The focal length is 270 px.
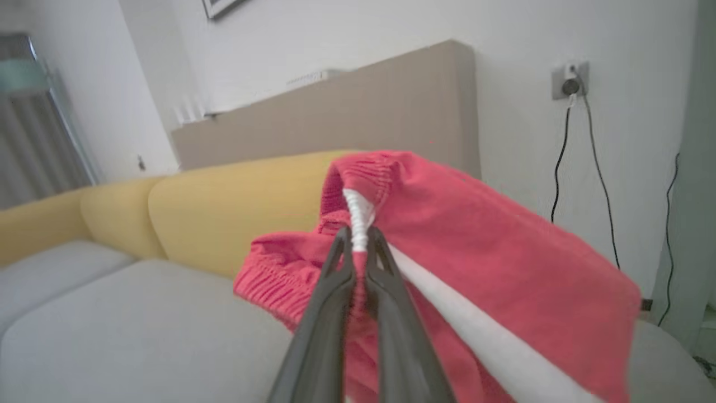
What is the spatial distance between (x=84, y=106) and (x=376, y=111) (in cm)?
246.2

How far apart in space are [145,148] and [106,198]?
0.367m

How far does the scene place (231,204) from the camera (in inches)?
32.59

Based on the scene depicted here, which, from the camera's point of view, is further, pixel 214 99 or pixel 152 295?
pixel 214 99

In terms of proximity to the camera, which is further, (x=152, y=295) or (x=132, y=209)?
(x=132, y=209)

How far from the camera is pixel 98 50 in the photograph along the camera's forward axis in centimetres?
151.3

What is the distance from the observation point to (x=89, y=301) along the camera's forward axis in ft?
2.919

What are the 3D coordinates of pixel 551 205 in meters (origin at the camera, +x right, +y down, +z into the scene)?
(0.613, -0.028, 0.853)

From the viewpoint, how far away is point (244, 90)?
1.415 m

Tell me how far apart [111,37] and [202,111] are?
565mm

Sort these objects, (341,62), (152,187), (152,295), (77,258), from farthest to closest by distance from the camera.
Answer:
(77,258)
(152,187)
(341,62)
(152,295)

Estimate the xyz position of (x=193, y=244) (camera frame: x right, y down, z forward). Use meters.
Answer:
(-0.645, 0.122, 1.065)

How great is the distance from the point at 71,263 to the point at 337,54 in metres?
1.682

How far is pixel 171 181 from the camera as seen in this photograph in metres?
1.134

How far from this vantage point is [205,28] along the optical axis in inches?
54.90

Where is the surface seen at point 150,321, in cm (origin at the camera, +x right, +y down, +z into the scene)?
(-55.4, 28.6, 71.1)

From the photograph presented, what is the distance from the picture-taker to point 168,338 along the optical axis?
2.047ft

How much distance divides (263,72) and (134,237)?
1.069 m

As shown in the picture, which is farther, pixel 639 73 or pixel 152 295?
pixel 152 295

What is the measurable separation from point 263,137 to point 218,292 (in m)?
0.607

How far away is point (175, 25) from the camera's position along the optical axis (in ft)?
4.881

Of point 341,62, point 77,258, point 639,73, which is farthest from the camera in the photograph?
point 77,258

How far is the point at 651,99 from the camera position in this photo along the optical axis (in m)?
0.639
